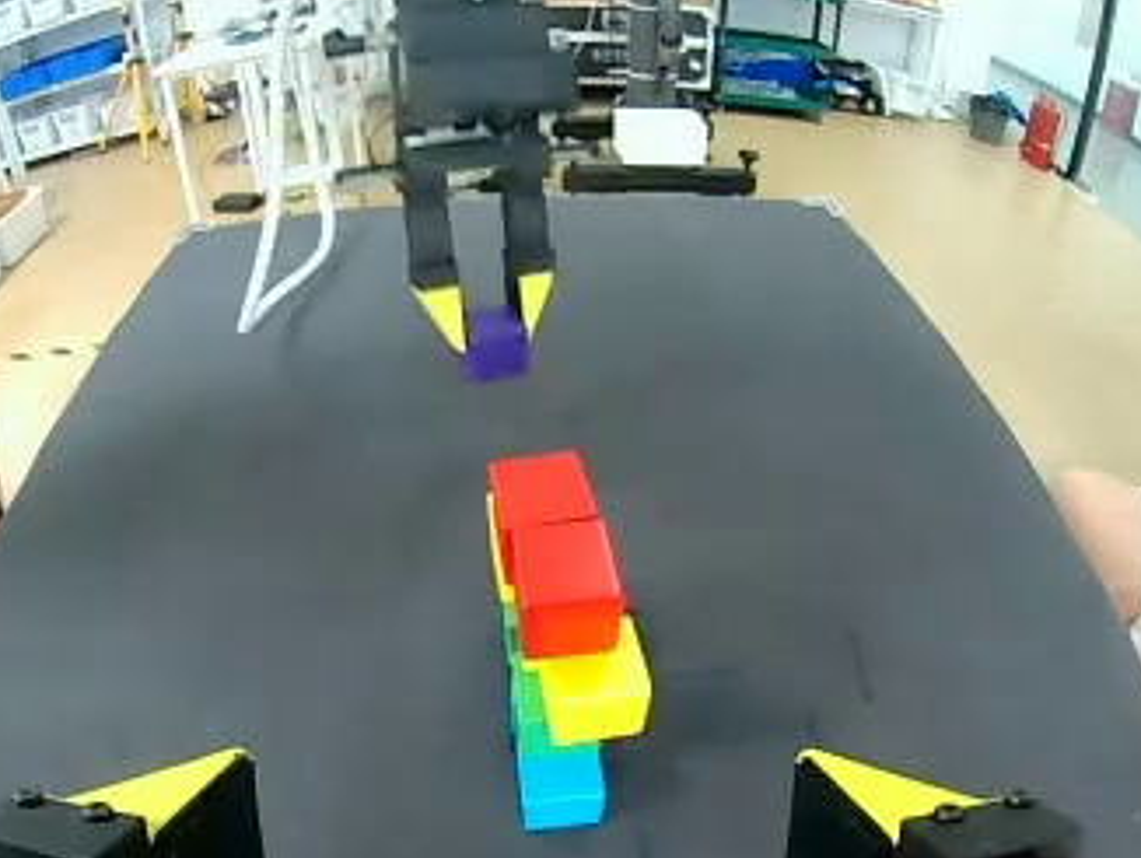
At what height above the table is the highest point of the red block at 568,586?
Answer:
Its top is 11.6 cm up.
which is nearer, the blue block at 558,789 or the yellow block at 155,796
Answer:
The yellow block is the nearer one.
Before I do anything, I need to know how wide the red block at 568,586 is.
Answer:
Around 3.0 cm across.
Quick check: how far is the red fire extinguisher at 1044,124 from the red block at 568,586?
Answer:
471.2 cm
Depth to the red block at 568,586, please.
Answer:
Depth: 21.4 cm.
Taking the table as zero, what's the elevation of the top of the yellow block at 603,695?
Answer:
Its top is 8.8 cm up.
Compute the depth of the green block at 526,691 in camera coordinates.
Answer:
26.4 cm or so.
